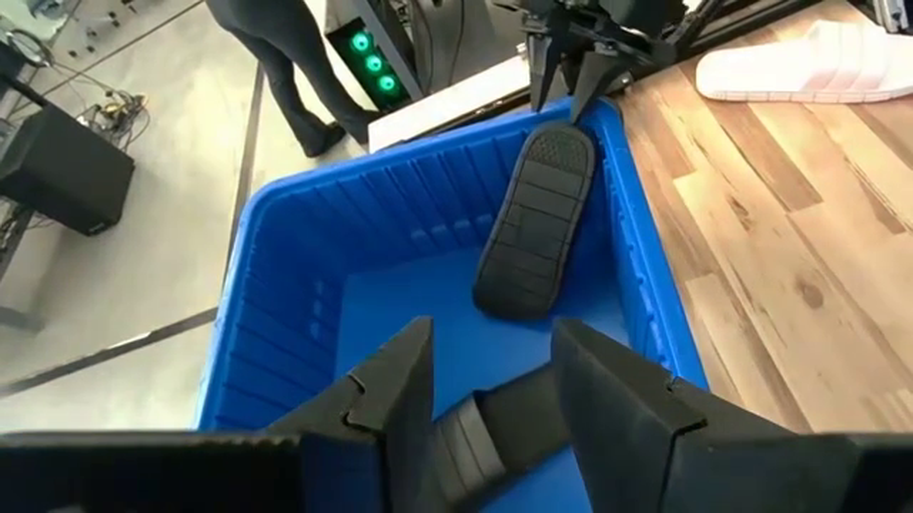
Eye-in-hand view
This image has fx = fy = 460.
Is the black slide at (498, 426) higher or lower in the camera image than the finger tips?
lower
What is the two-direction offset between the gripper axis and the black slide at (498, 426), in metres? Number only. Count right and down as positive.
(0.032, 0.298)
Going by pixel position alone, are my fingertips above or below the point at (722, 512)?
above
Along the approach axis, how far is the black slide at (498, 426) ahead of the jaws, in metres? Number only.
0.329
